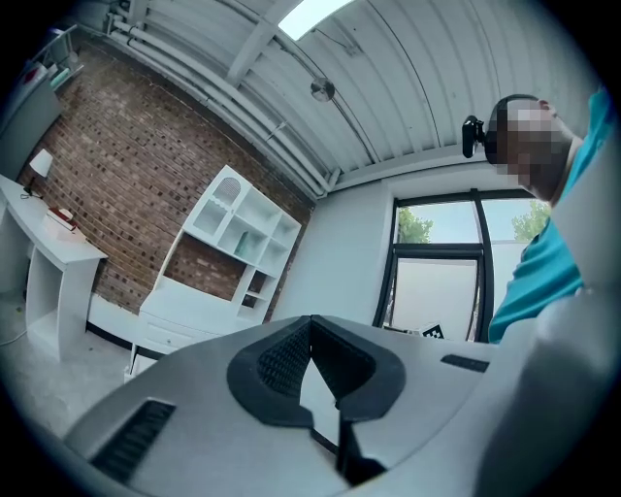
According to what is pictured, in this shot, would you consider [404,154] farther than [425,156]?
Yes

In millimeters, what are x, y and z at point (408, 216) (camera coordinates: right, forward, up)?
(1195, 1512, 366)

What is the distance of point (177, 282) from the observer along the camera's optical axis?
39.97 inches

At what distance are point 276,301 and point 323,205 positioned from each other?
1517 millimetres

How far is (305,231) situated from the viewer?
2136 mm

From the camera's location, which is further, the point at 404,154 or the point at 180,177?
the point at 404,154

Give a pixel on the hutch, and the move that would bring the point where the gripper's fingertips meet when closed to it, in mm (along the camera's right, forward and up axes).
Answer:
[238,237], offset (-701, 1284, 160)

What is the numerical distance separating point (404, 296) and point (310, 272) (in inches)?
40.61

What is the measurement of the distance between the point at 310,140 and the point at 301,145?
144 mm

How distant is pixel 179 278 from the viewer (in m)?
1.081

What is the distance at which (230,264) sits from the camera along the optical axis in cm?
142.9

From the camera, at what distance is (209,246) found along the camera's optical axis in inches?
50.30

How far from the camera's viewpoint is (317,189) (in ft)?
6.162

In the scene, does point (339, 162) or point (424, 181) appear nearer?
point (424, 181)

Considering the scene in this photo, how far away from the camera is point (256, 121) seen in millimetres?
1234

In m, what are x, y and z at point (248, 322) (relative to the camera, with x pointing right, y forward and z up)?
(-0.539, 1.221, -0.692)

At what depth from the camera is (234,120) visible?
1191mm

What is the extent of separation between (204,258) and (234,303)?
522mm
